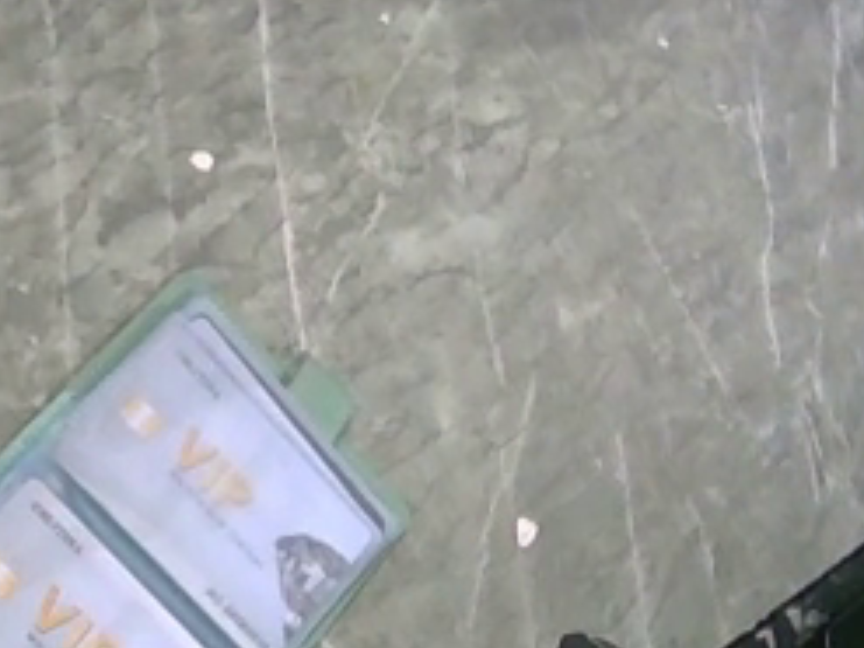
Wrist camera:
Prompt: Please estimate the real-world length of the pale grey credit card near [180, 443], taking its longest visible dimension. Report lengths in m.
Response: 0.090 m end to end.

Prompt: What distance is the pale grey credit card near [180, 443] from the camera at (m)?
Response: The camera is 0.384 m from the pale grey credit card near [180, 443].

